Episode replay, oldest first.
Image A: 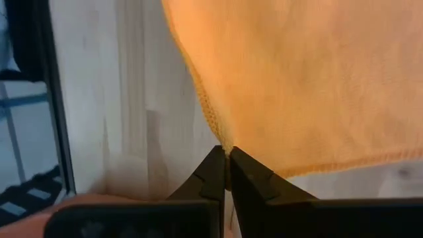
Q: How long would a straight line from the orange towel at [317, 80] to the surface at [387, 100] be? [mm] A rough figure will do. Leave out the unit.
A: 40
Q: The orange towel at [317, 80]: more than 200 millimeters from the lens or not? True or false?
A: False
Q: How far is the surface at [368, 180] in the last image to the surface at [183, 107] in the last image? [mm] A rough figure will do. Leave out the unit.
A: 137
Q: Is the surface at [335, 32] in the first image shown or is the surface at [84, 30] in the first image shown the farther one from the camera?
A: surface at [84, 30] in the first image shown
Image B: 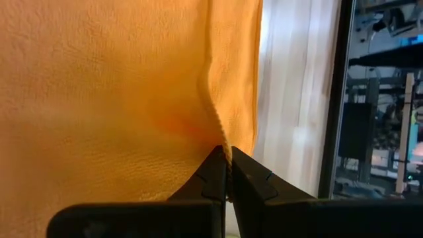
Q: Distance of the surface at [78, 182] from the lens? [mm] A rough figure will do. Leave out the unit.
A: 118
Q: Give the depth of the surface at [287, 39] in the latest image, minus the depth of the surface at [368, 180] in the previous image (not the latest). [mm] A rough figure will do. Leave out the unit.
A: 143
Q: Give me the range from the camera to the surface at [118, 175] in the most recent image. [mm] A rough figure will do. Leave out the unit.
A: 131
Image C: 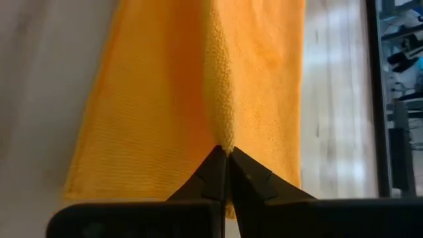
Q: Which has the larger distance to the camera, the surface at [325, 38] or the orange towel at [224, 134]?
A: surface at [325, 38]
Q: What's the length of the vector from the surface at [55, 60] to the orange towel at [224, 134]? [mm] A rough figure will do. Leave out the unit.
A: 93
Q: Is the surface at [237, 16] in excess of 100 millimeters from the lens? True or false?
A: True
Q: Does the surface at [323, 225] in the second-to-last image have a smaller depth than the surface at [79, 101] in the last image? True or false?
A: True
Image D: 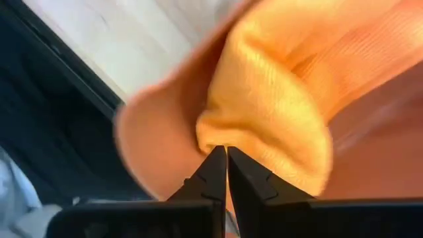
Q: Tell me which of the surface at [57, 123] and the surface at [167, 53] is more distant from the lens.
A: surface at [57, 123]
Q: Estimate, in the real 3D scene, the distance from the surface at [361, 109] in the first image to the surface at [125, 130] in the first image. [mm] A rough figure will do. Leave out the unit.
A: 183
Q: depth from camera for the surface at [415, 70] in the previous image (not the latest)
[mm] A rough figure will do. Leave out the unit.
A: 2892
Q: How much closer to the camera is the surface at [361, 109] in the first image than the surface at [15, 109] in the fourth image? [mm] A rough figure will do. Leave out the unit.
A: 56
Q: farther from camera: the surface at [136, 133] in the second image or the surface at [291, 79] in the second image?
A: surface at [291, 79] in the second image
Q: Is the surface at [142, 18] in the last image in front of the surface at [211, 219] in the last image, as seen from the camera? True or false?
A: False
